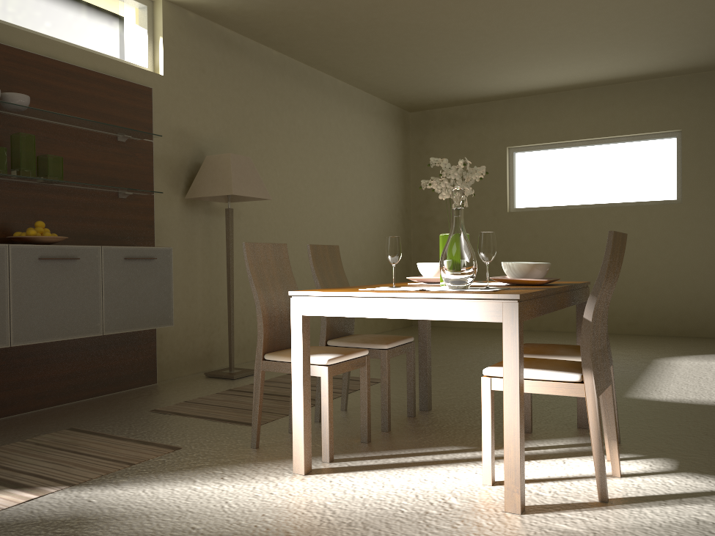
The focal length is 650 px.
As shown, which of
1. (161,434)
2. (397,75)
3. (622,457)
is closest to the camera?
(622,457)

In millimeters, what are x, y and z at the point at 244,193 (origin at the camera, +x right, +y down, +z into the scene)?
(-883, -579, 5079)

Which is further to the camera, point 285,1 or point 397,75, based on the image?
point 397,75

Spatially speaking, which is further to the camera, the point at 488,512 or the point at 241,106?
the point at 241,106

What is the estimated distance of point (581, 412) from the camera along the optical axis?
3514 millimetres

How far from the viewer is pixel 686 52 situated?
6.63 m

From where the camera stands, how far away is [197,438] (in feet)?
11.2

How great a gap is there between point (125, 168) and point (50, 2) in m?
1.18

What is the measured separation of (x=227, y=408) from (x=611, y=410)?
234cm

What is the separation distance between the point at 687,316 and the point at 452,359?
3.25 m

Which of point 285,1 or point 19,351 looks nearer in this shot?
point 19,351

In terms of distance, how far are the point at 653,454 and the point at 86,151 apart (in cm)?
388

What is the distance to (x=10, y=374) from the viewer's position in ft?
12.9

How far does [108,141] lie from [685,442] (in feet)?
13.2

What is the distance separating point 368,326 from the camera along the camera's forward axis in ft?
26.3

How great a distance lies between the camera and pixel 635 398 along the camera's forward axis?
425 cm

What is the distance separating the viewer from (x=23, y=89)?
4.02 meters

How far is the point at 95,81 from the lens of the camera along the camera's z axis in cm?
449

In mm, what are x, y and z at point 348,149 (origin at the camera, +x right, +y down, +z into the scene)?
(-103, -1382, 7613)

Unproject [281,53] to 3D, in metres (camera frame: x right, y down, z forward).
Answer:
(-0.75, -2.13, 6.47)

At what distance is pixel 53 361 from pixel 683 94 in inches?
277

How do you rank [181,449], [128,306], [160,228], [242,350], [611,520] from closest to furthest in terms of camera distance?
[611,520] → [181,449] → [128,306] → [160,228] → [242,350]

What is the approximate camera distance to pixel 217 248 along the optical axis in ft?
18.4
